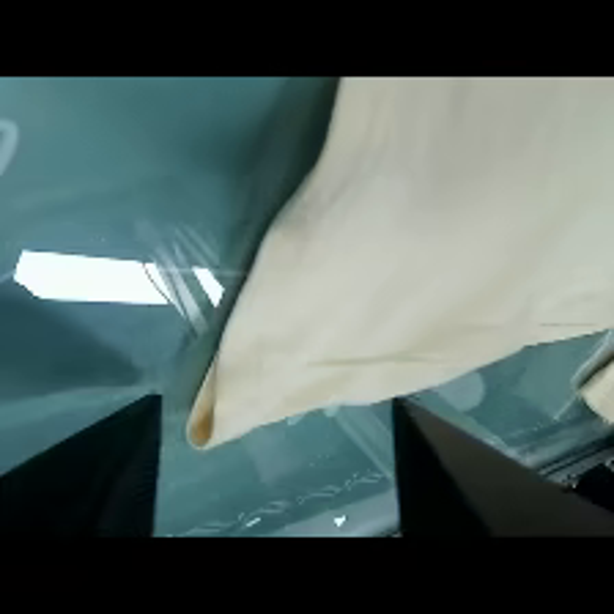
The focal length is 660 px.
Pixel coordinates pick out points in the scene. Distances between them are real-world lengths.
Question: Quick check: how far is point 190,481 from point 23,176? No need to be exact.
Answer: 135 mm

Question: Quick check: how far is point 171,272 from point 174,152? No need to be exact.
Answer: 32 mm

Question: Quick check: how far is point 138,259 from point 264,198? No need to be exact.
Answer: 34 mm

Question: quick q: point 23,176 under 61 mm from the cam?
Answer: no

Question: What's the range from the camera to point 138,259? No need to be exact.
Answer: 147 mm

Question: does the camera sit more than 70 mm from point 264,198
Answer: yes

